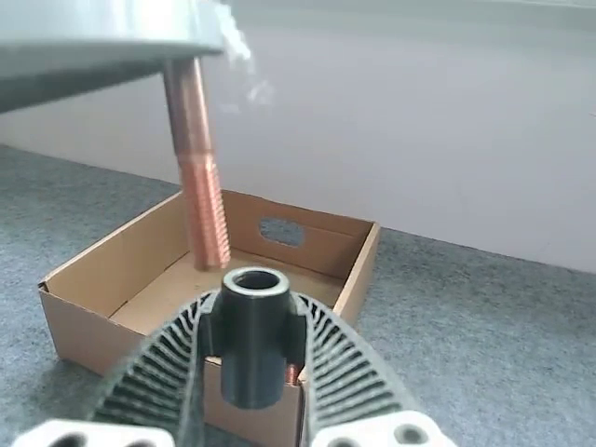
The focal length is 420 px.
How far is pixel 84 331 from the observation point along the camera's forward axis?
27.2cm

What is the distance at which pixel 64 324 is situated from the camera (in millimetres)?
279

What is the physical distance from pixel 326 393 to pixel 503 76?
0.381m

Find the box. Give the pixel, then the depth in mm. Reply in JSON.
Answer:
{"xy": [112, 254], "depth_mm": 329}

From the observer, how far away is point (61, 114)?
23.70 inches

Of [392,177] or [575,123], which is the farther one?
[392,177]

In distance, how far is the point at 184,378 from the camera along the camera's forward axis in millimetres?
91

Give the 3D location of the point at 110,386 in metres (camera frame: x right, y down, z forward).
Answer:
(-0.036, 0.034, 0.085)

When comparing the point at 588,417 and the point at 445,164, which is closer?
the point at 588,417

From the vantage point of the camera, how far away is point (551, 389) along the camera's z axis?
294 millimetres

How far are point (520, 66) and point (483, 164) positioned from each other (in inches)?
3.64

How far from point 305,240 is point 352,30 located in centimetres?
20.8

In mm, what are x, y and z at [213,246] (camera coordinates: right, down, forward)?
(-17, 7, 93)

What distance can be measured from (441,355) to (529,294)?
0.422 feet

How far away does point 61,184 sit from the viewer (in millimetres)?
562

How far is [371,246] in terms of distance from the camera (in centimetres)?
32.2

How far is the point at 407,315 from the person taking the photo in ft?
1.171

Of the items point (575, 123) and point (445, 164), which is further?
point (445, 164)

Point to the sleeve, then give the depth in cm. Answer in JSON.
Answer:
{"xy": [252, 331], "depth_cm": 11.2}
